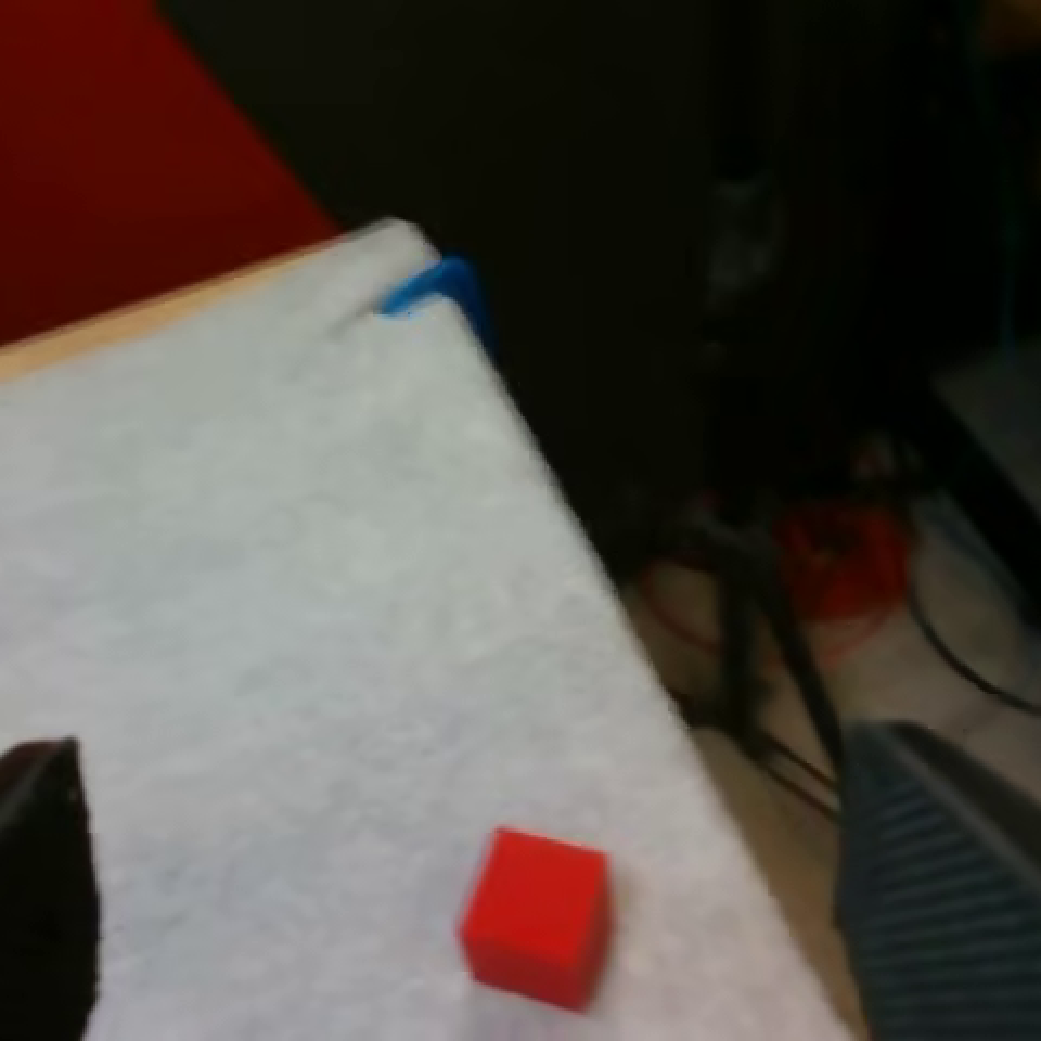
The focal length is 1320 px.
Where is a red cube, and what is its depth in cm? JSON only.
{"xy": [536, 916], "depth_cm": 41.5}
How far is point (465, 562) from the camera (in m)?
0.578
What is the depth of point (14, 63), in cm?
91.3
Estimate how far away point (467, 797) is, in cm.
49.4
